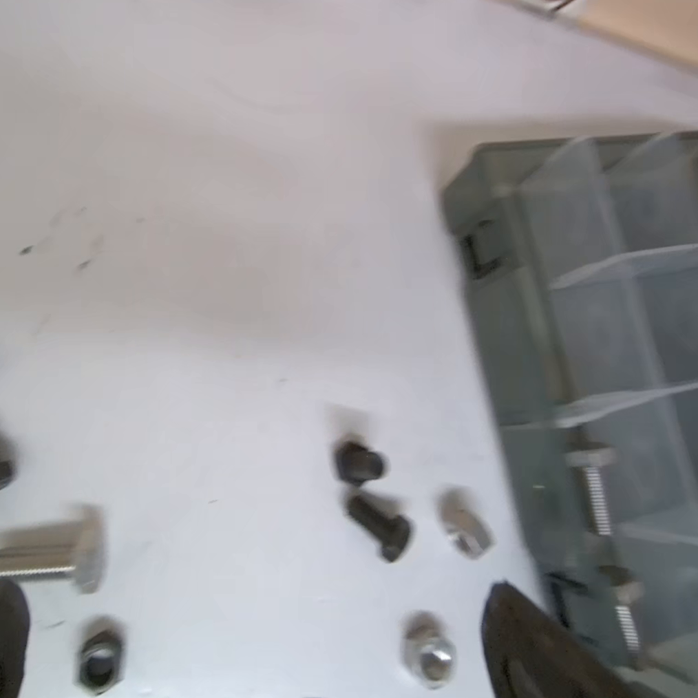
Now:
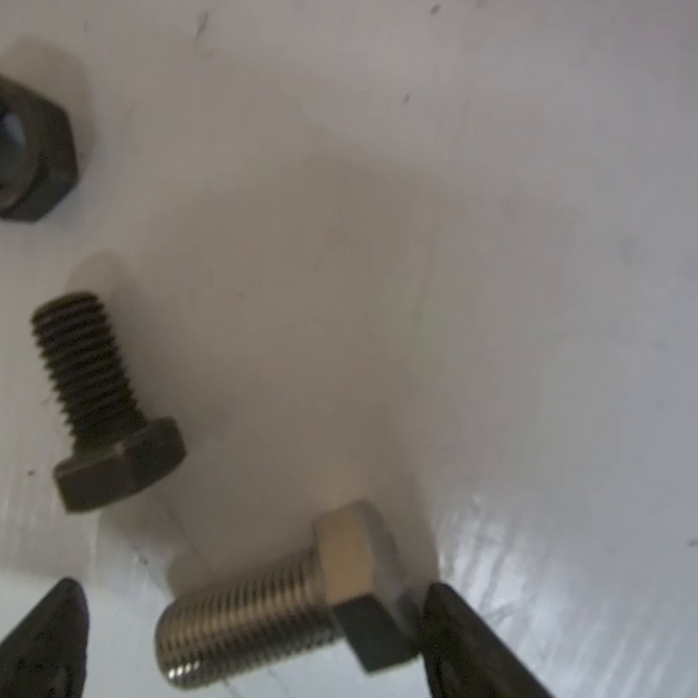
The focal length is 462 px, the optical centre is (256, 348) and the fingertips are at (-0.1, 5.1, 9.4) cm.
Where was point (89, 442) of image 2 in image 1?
out of view
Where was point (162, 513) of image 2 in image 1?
[1, 508]
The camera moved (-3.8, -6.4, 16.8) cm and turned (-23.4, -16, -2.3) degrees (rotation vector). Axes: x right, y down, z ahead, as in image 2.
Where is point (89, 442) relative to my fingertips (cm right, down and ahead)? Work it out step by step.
Match in image 1: out of view, so can't triangulate
Estimated depth ≈ 8.0 cm
Right of the camera = (x - centre x) * depth / focal length = (89 - 256) * 8.0 / 462 = -2.9 cm
Down from the camera = (y - centre y) * depth / focal length = (442 - 348) * 8.0 / 462 = 1.6 cm
Offset = (right, down, depth) - fingertips = (-2.9, 1.6, 8.0) - (-0.1, 5.1, 9.4) = (-2.8, -3.5, -1.4) cm
Would closing now pinch that exact spot? no
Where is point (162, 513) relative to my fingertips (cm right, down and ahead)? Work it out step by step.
Match in image 1: (1, 508)
Lens distortion: small, but non-square pixels can throw off triangulation
Estimated depth ≈ 10.0 cm
Right of the camera ≈ -2.1 cm
Down from the camera ≈ 3.3 cm
Offset = (right, down, depth) - fingertips = (-2.1, 3.3, 10.0) - (-0.1, 5.1, 9.4) = (-2.0, -1.8, 0.6) cm
Would closing now pinch that exact spot? maybe
